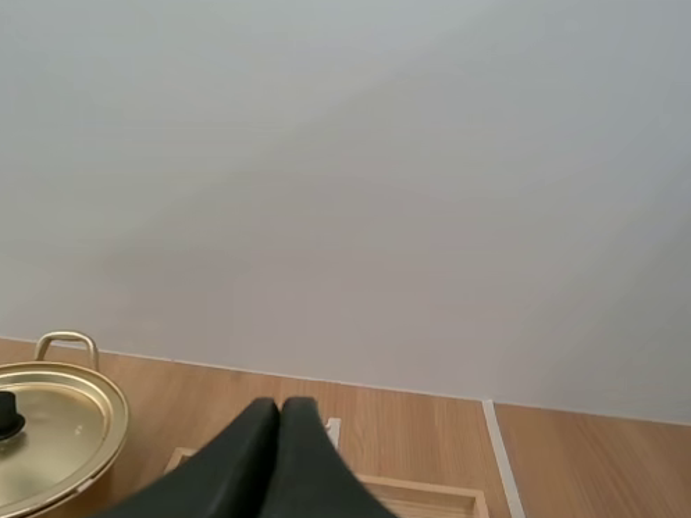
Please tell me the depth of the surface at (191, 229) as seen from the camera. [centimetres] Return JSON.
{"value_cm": 52.8}
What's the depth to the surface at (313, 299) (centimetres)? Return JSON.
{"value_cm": 55.1}
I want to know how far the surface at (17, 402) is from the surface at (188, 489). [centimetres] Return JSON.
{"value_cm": 41.9}
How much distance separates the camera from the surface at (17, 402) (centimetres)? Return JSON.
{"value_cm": 40.9}
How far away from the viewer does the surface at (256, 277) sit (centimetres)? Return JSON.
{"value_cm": 54.5}
